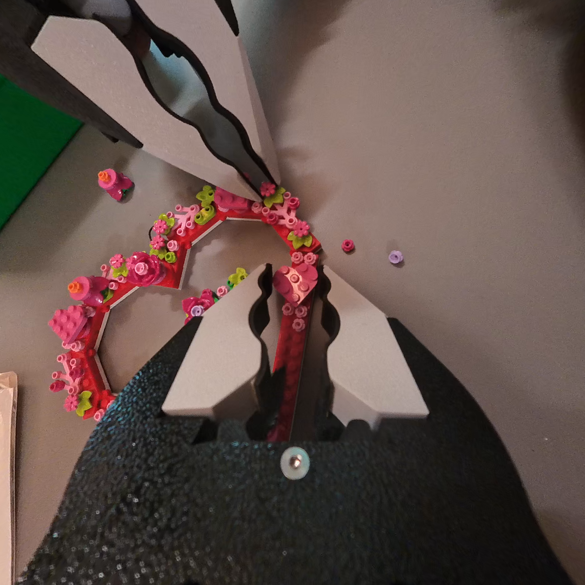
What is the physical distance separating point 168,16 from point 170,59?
0.552ft

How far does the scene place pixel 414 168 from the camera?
0.510ft

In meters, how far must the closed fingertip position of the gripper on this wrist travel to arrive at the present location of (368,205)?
0.063

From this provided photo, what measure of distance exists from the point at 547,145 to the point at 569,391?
0.443 ft

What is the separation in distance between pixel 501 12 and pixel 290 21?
14.6 centimetres

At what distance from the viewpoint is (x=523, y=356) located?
12.7cm

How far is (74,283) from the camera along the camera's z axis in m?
0.158

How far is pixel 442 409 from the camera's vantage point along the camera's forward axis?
2.51 inches

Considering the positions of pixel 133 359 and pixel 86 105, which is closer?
pixel 86 105

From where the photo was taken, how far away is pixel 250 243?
17.0 cm

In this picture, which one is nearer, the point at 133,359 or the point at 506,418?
the point at 506,418

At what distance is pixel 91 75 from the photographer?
9.5 centimetres

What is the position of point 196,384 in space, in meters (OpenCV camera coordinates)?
(-0.027, 0.026, 0.069)

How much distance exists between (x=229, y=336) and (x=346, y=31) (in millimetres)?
239

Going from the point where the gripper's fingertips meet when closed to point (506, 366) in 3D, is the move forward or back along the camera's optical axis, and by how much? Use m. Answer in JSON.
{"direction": "back", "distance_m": 0.025}

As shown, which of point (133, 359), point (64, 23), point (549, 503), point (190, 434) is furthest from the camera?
point (133, 359)

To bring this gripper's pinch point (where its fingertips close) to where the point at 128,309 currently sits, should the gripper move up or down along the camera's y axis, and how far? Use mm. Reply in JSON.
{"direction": "down", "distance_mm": 28}

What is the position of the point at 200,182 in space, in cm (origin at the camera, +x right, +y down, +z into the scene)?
(-7.1, -8.4, 18.8)

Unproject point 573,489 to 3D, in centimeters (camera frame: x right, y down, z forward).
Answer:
(13.0, 9.1, 11.4)

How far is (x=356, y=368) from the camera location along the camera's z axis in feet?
0.244

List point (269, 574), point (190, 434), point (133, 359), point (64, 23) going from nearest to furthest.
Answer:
point (269, 574) < point (190, 434) < point (64, 23) < point (133, 359)

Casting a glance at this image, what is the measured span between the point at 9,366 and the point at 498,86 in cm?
40.2

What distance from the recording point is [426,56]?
0.166 m

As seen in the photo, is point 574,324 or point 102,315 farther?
point 102,315

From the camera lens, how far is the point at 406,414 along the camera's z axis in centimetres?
6.3

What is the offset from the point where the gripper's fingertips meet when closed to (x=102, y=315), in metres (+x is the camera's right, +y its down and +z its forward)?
(-0.139, 0.032, 0.028)

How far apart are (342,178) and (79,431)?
0.253 m
